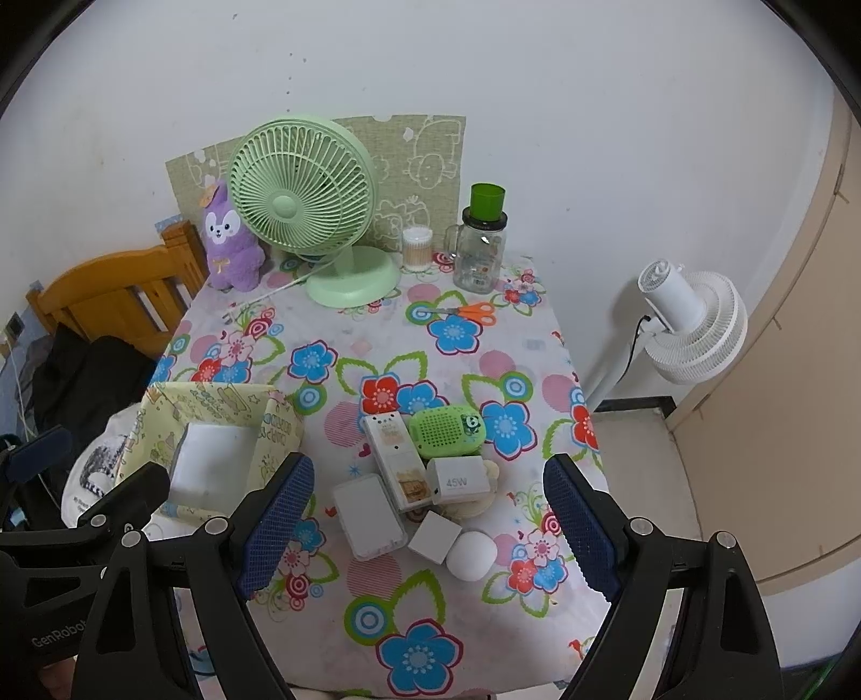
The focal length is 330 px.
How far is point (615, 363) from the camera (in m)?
0.759
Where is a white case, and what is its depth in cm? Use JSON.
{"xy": [402, 467], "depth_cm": 34.6}
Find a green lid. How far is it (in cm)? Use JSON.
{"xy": [485, 202], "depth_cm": 44.5}
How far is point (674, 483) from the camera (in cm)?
104.6
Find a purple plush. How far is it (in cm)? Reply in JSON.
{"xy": [234, 253], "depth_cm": 51.9}
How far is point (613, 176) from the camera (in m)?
0.510
